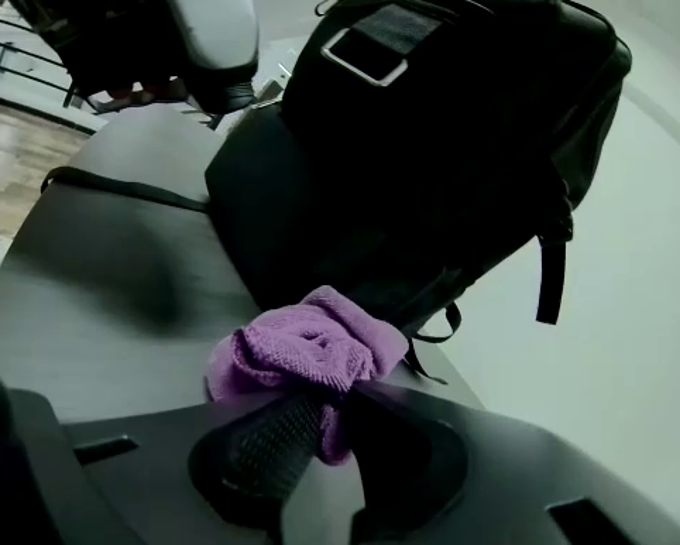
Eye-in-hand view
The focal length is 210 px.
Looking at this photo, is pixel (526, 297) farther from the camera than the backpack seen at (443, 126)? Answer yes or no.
Yes
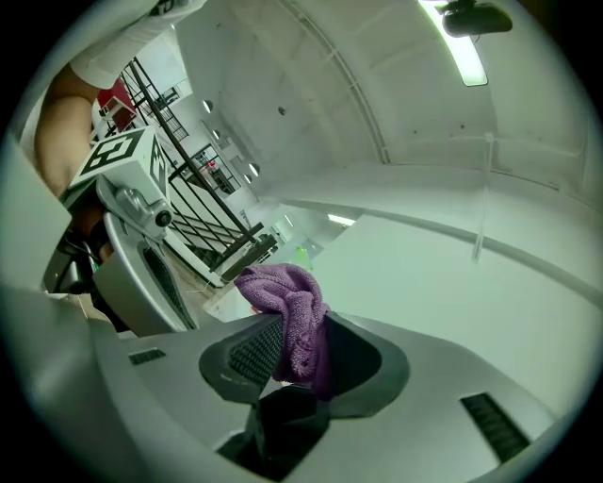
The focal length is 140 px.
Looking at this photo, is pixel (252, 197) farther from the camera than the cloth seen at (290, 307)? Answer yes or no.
Yes
